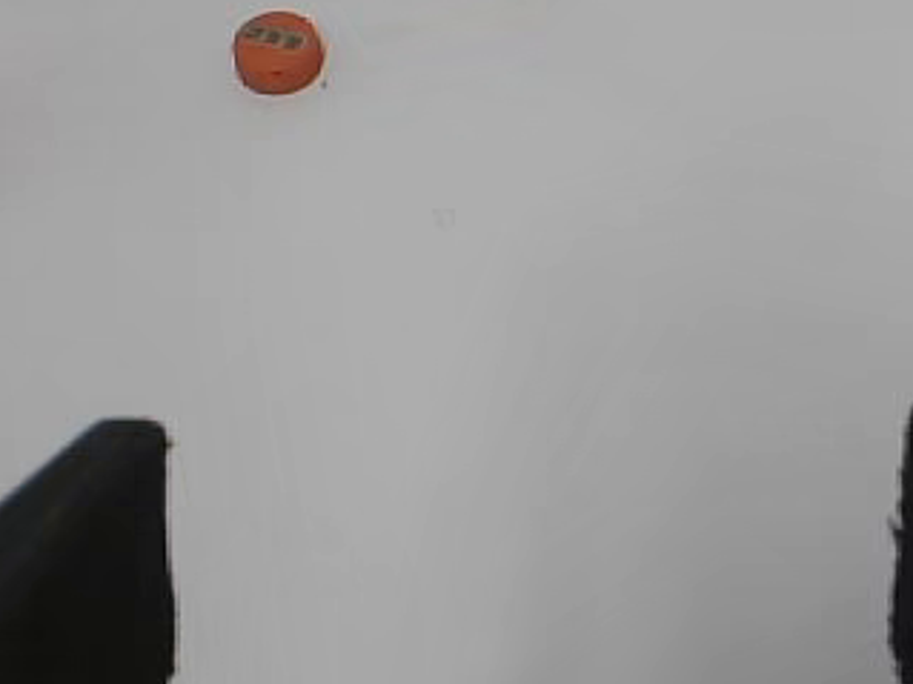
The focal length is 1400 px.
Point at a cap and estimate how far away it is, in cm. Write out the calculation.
Pixel: (281, 47)
Endpoints: (233, 54), (327, 54)
Span in pixels = 327 - 233 = 94 px
True span ≈ 3.1 cm
Distance = focal length × true span / span in pixels = 1400 × 3.1 / 94 = 46.2 cm
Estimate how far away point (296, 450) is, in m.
0.397
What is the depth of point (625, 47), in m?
0.491
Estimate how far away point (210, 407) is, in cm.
40.9
